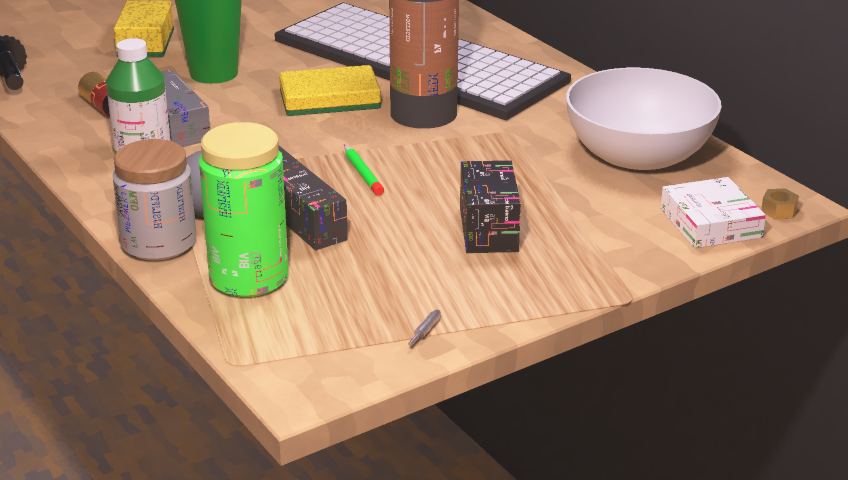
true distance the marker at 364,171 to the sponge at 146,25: 0.4 meters.
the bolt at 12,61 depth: 1.7 meters.
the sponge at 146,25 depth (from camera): 1.8 meters.
